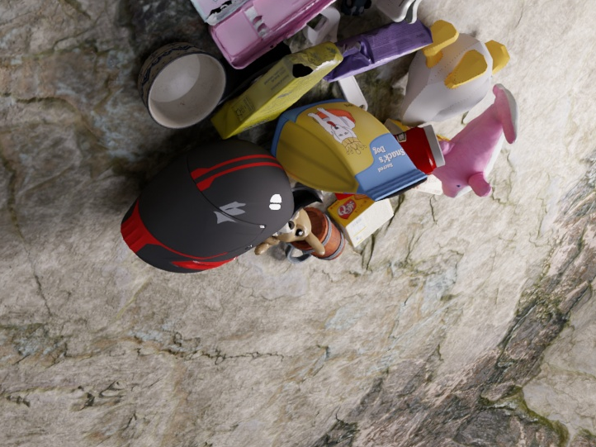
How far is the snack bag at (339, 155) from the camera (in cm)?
119.2
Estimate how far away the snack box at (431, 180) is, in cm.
148.7
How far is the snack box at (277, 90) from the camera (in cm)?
106.3
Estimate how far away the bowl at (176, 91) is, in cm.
99.9
